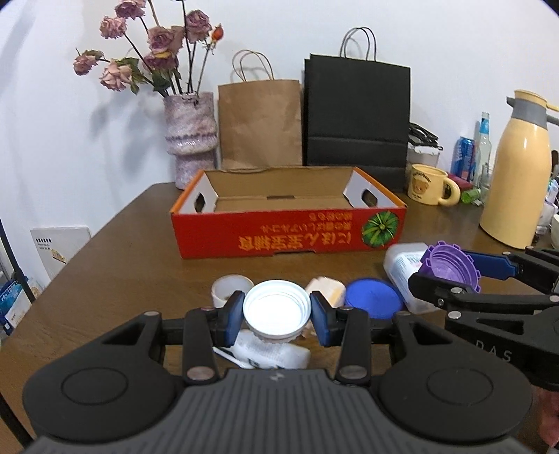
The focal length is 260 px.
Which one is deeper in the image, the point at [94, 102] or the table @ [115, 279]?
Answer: It's the point at [94, 102].
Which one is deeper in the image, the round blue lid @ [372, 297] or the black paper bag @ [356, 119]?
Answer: It's the black paper bag.
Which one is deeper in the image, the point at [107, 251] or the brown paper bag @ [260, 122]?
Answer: It's the brown paper bag @ [260, 122].
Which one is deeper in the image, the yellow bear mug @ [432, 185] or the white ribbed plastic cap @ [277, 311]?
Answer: It's the yellow bear mug.
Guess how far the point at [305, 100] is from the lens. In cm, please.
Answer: About 58.2 centimeters from the camera.
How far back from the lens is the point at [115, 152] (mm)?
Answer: The camera is 675 millimeters from the point at [115, 152].
